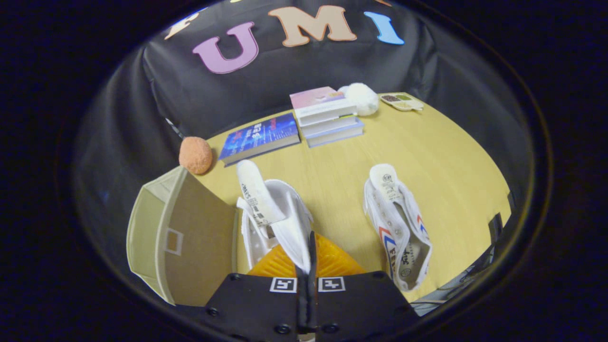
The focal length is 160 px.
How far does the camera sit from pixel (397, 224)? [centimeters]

17.0

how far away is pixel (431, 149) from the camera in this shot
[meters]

0.335

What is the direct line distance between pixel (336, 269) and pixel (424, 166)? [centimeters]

35.5

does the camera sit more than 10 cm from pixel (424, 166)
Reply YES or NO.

YES

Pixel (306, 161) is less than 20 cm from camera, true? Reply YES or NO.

NO

